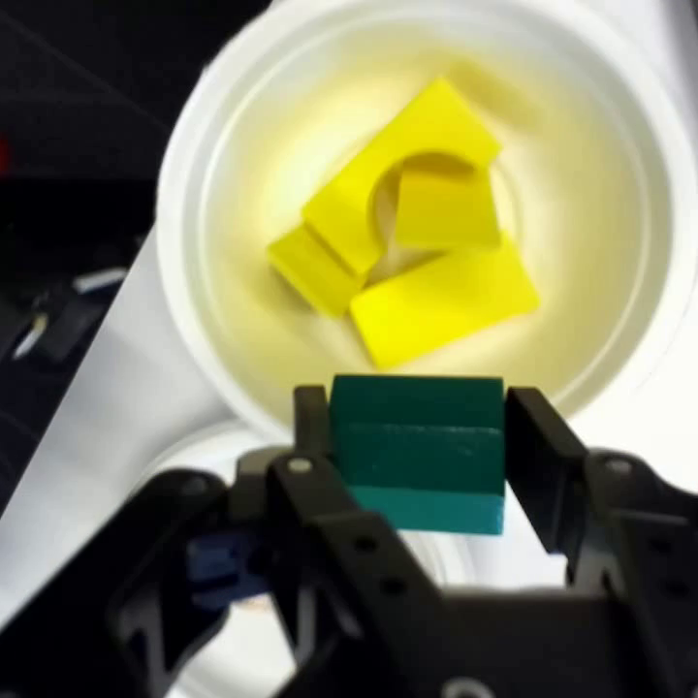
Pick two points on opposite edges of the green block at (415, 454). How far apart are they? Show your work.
Real span: about 3.7 cm
Opposite edges: (414, 531), (418, 377)
Apparent span = sqrt((418 - 414)^2 + (531 - 377)^2) = 154 px
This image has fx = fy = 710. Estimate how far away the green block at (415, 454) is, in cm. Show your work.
Distance = focal length * real span / apparent span = 710 * 3.7 / 154 = 17.1 cm
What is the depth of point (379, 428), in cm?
16.8
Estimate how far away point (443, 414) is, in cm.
16.6
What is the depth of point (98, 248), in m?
0.27
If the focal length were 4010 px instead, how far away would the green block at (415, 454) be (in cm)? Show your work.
Distance = focal length * real span / apparent span = 4010 * 3.7 / 154 = 96.3 cm
